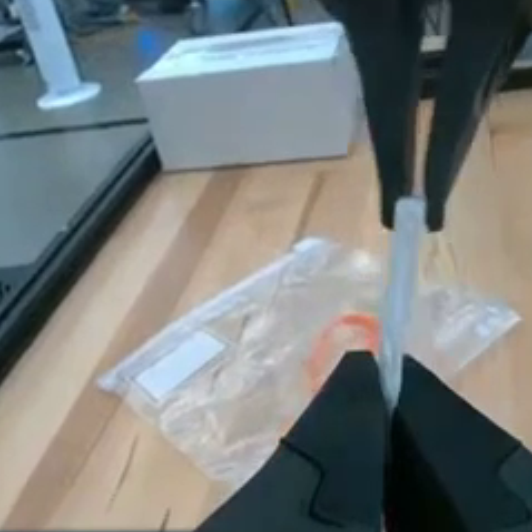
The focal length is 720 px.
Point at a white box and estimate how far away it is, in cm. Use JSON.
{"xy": [250, 94], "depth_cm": 54.1}
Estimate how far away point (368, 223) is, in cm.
46.7
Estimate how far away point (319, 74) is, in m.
0.53
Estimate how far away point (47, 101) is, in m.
3.31
